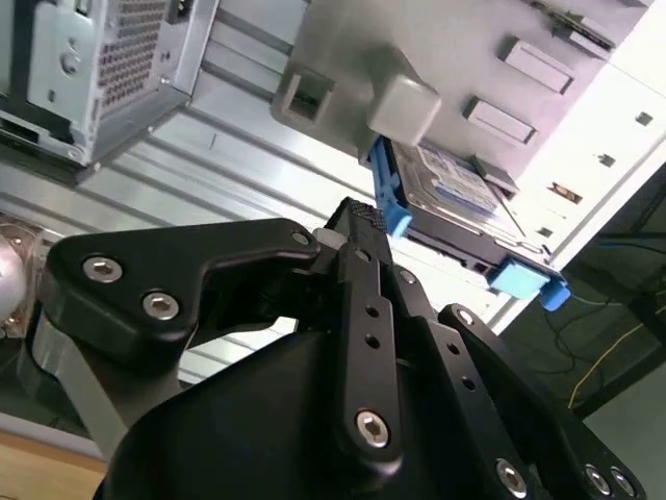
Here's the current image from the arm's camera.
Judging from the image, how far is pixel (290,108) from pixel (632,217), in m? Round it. around 1.32 metres
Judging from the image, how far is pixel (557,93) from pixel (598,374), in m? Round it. around 1.70 metres
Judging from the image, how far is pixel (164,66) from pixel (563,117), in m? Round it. around 0.31 metres
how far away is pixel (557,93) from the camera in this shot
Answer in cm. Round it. around 32 centimetres
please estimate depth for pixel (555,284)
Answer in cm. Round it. around 23 centimetres
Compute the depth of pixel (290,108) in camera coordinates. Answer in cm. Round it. around 30 centimetres
